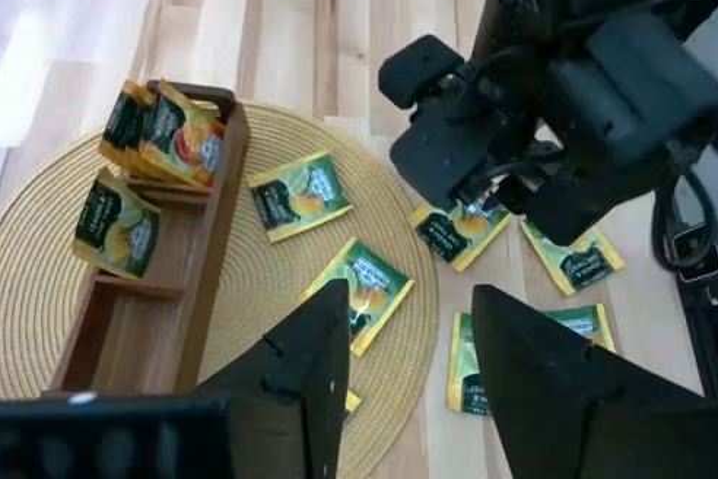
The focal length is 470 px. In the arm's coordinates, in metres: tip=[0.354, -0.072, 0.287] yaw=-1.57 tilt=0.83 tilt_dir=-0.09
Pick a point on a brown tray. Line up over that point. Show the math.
Brown tray: at (132, 354)
Spot straight below the gripper: (352, 414)
Gap right in the picture ≈ -0.165 m
Gap up in the picture ≈ 0.038 m
Picture right, in the arm's axes = (cos(yaw), sin(yaw)) = (cos(-1.57), sin(-1.57)) = (0.001, -1.000)
Picture up, in the arm's axes = (-sin(yaw), cos(yaw)) = (1.000, 0.001)
Move = gap right × picture right + gap up × picture up = -0.165 × (0.001, -1.000) + 0.038 × (1.000, 0.001) = (0.038, 0.165) m
New position = tip + move = (0.354, -0.072) + (0.038, 0.165) = (0.392, 0.093) m
Distance to move = √(0.038² + 0.165²) = 0.169 m
Already lined up (within 0.02 m)? 0.169 ≥ 0.02, so no
